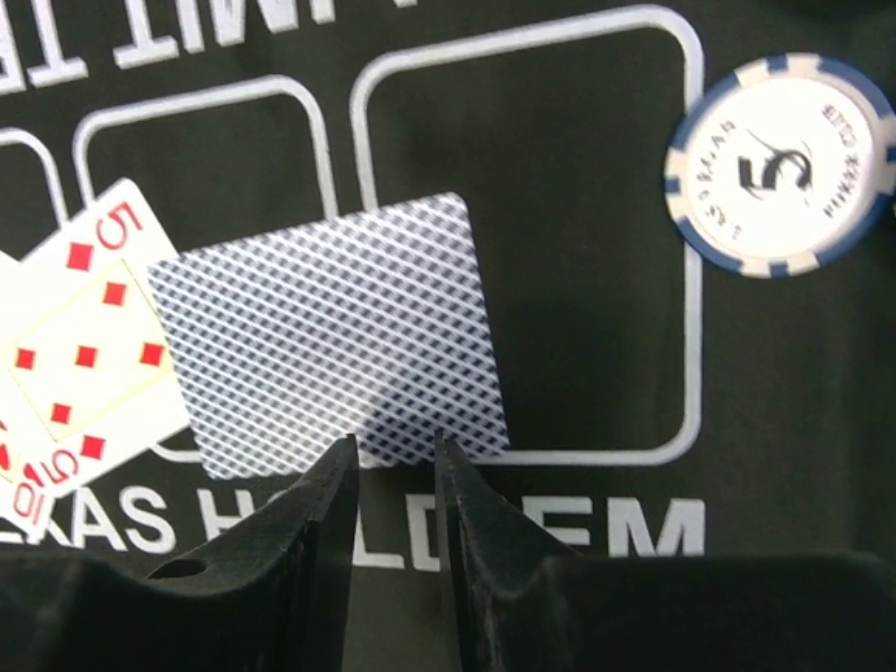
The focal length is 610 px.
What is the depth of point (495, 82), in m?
0.126
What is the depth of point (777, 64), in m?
0.110
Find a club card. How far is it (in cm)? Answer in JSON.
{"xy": [321, 332], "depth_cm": 15.2}
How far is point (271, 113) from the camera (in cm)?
14.0
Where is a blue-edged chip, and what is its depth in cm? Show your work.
Pixel: (782, 161)
Endpoints: (704, 96), (862, 234)
Apparent size = √((862 - 704)² + (234 - 96)²) = 210 px
True size ≈ 4.0 cm
Depth = focal length · true size / apparent size = 610 · 4.0 / 210 = 11.6 cm
